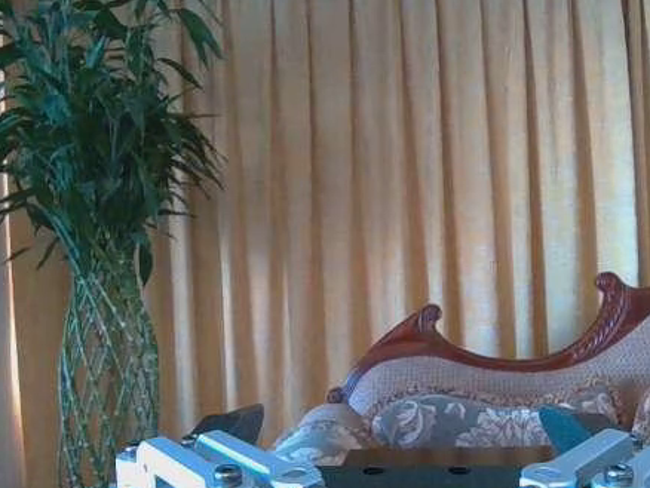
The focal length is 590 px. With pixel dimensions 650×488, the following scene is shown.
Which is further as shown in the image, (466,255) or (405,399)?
(466,255)

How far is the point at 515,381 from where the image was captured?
1.710m

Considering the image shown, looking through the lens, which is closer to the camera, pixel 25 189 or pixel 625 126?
pixel 25 189

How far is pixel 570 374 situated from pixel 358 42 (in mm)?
1563

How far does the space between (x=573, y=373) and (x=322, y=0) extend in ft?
5.827

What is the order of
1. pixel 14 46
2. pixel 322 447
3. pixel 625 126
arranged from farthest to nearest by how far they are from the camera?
pixel 625 126, pixel 14 46, pixel 322 447

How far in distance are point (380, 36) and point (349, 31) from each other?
131mm

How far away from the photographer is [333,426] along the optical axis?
1.554m

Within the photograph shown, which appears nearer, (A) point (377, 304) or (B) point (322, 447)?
(B) point (322, 447)

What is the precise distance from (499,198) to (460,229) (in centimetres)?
19.8

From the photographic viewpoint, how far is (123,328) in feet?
6.099

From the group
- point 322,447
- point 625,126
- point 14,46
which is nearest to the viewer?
point 322,447

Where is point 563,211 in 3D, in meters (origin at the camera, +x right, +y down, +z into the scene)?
(0.952, -0.131, 2.272)

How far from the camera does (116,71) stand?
198.8cm

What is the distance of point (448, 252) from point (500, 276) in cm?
23.0

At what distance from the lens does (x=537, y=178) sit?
7.539ft

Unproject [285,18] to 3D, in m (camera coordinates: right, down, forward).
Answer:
(-0.158, -0.938, 2.513)

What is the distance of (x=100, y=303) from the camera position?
6.078 ft

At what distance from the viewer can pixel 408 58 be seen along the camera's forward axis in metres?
2.415

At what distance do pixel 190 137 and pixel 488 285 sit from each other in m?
1.260

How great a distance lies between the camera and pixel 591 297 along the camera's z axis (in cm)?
222.0

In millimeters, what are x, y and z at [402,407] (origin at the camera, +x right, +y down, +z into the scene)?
(216, 450, 1575)

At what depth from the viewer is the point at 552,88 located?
2304 mm
